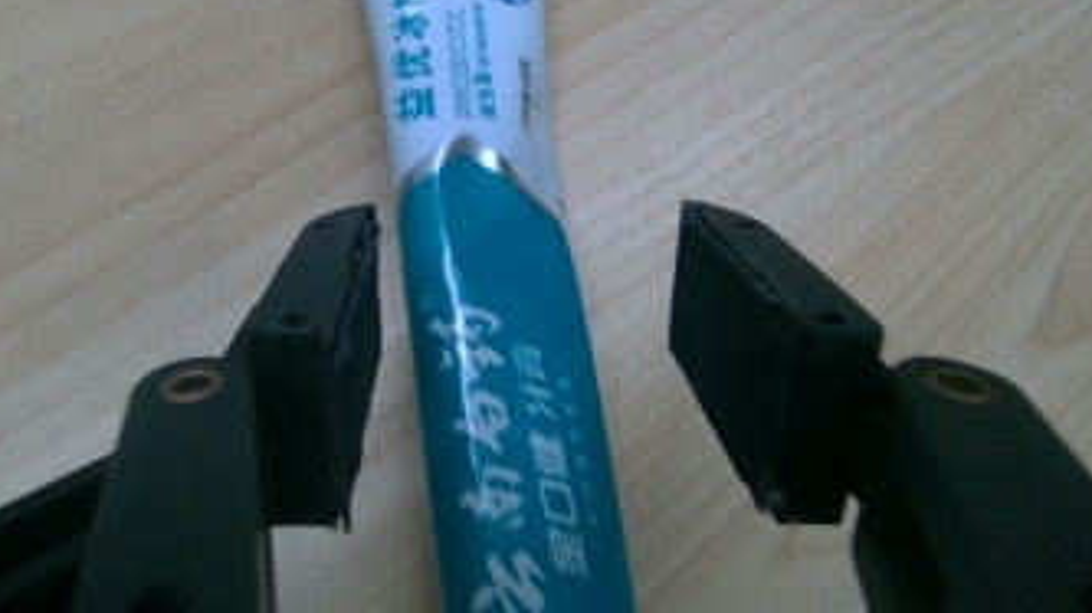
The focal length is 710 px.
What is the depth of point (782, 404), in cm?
7.2
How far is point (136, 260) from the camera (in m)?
0.149
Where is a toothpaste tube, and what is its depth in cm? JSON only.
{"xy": [516, 457], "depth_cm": 11.5}
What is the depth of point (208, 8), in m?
0.172
